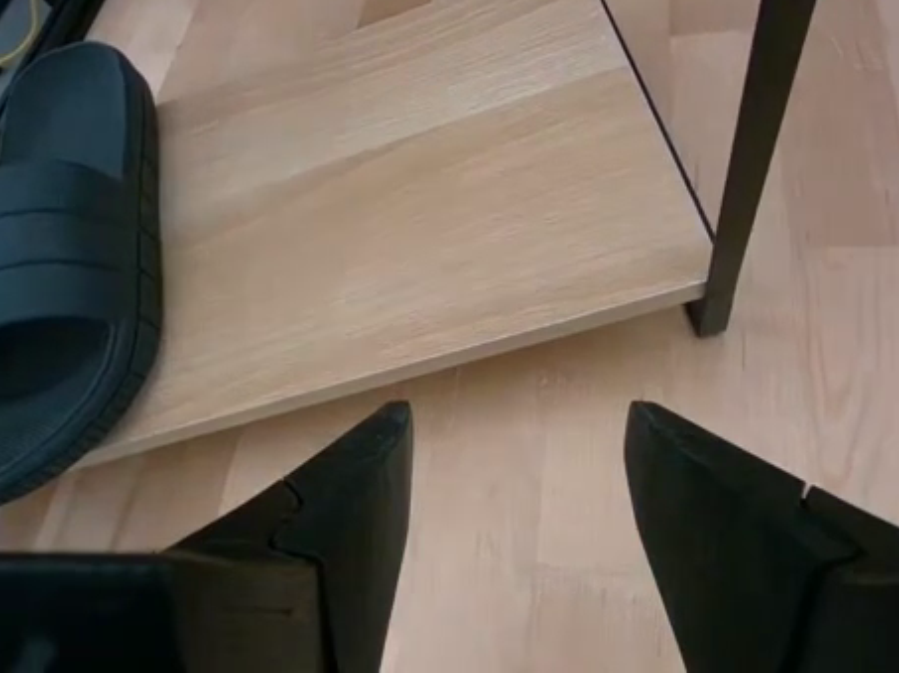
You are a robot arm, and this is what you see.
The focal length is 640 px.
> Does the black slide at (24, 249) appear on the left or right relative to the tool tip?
left
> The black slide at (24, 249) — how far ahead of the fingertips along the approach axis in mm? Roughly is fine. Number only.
144
